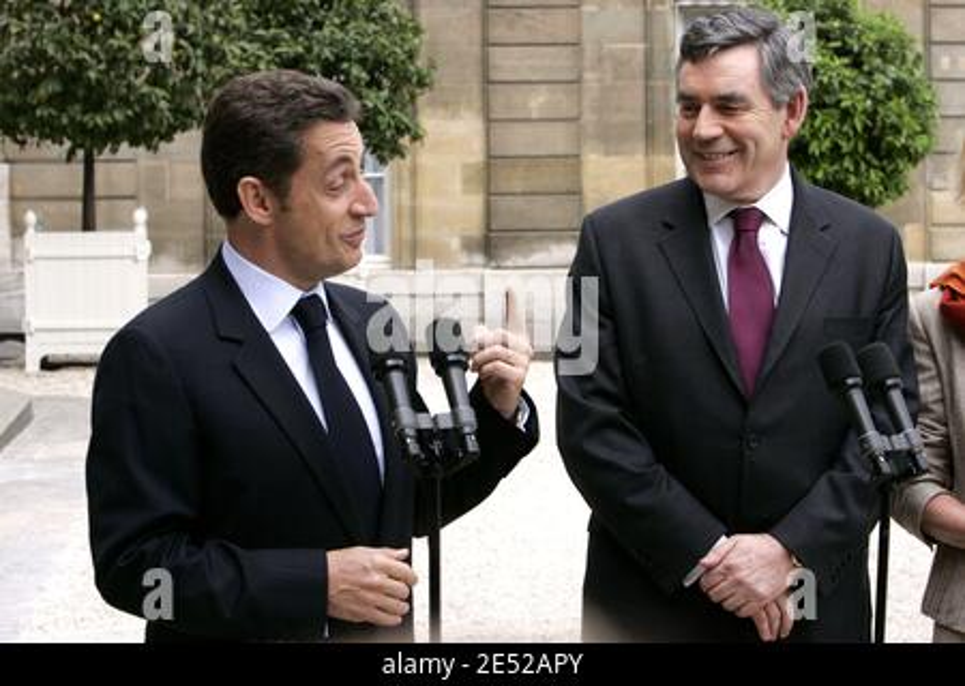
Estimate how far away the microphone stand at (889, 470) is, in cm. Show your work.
Opposite edges: (866, 423), (882, 642)
True size parallel to the image plane ≈ 32.0 cm
Size in the image = sqrt((882 - 866)^2 + (642 - 423)^2) = 220 px
Focal length ≈ 1980 px
Depth = focal length * true size / size in the image = 1980 * 32.0 / 220 = 288.0 cm
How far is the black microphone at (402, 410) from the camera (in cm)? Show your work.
Opposite edges: (396, 350), (409, 456)
True size parallel to the image plane ≈ 15.3 cm
Size in the image = sqrt((409 - 396)^2 + (456 - 350)^2) = 107 px
Depth = focal length * true size / size in the image = 1980 * 15.3 / 107 = 283.1 cm
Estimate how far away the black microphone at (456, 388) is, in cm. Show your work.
Opposite edges: (439, 317), (474, 455)
True size parallel to the image plane ≈ 20.5 cm
Size in the image = sqrt((474 - 439)^2 + (455 - 317)^2) = 142 px
Depth = focal length * true size / size in the image = 1980 * 20.5 / 142 = 285.8 cm
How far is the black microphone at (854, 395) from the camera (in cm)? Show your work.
Opposite edges: (832, 344), (880, 476)
True size parallel to the image plane ≈ 21.4 cm
Size in the image = sqrt((880 - 832)^2 + (476 - 344)^2) = 140 px
Depth = focal length * true size / size in the image = 1980 * 21.4 / 140 = 302.7 cm
